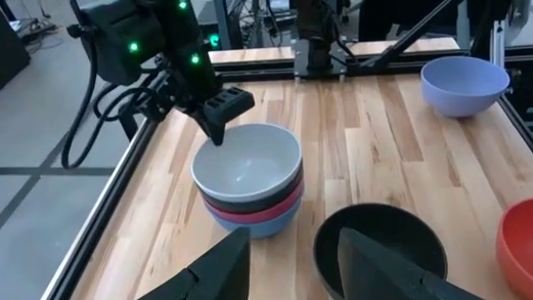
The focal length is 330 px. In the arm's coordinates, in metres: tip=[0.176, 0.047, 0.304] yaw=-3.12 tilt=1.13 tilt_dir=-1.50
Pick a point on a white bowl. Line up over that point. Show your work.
White bowl: pixel (241, 170)
Going straight down, the gripper lands: below the image
Offset right in the image ≈ -0.079 m
Offset up in the image ≈ 0.304 m
Image right, in the arm's axes = (cos(yaw), sin(yaw)) = (cos(-3.12), sin(-3.12)) = (-1.000, -0.022)
Image up, in the arm's axes = (-sin(yaw), cos(yaw)) = (0.022, -1.000)
Move = offset right * image right + offset up * image up = -0.079 * (-1.000, -0.022) + 0.304 * (0.022, -1.000) = (0.086, -0.302) m
Target = tip + move = (0.176, 0.047) + (0.086, -0.302) = (0.262, -0.255) m
Length of the move = sqrt(0.086^2 + (-0.302)^2) = 0.314 m
Already lined up (within 0.02 m)? 0.314 >= 0.02, so no
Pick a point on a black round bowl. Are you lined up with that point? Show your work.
Black round bowl: pixel (383, 221)
Going straight down, the gripper lands: below the image
Offset right in the image ≈ 0.113 m
Offset up in the image ≈ 0.218 m
Image right, in the arm's axes = (cos(yaw), sin(yaw)) = (cos(-3.12), sin(-3.12)) = (-1.000, -0.022)
Image up, in the arm's axes = (-sin(yaw), cos(yaw)) = (0.022, -1.000)
Move = offset right * image right + offset up * image up = 0.113 * (-1.000, -0.022) + 0.218 * (0.022, -1.000) = (-0.108, -0.220) m
Target = tip + move = (0.176, 0.047) + (-0.108, -0.220) = (0.068, -0.173) m
Length of the move = sqrt((-0.108)^2 + (-0.220)^2) = 0.245 m
Lined up (within 0.02 m)? 0.245 >= 0.02, so no
